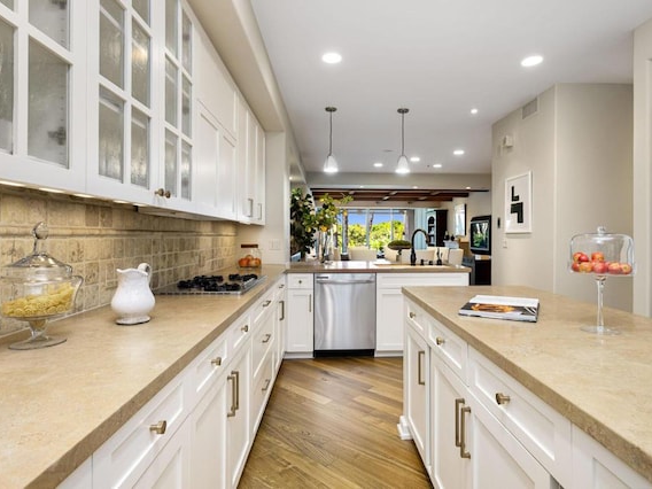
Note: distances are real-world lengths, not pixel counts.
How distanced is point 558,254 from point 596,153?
40.2 inches

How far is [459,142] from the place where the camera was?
5857 millimetres

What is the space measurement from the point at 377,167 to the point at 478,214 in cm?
382

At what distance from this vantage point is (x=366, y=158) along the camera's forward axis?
276 inches

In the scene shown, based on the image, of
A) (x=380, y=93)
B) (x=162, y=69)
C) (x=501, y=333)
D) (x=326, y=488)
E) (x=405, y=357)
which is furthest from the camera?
(x=380, y=93)

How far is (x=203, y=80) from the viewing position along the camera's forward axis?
2046mm

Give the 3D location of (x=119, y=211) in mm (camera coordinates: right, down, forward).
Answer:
(-923, -147, 1799)

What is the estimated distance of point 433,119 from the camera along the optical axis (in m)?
4.75

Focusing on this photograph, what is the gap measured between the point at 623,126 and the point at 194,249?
13.2 feet

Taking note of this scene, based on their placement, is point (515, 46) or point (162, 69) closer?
point (162, 69)

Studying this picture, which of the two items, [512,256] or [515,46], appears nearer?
[515,46]

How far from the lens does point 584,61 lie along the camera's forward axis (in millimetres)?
3118

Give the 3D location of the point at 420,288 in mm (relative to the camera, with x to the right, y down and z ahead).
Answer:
(543, 253, 2215)

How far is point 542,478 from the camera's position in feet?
2.68

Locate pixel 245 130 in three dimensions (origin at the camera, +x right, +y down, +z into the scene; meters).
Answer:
(-0.63, -0.90, 3.11)

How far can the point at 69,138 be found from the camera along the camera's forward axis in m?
0.97

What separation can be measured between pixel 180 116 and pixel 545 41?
2660 millimetres

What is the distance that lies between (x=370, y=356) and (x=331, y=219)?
165cm

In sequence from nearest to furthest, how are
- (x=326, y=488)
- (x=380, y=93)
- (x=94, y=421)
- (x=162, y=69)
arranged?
(x=94, y=421) < (x=162, y=69) < (x=326, y=488) < (x=380, y=93)

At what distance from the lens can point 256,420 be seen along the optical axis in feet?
7.10

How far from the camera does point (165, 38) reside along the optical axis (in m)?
1.58

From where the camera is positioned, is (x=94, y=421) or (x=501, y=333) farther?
(x=501, y=333)

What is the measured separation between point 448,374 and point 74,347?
1.22 m
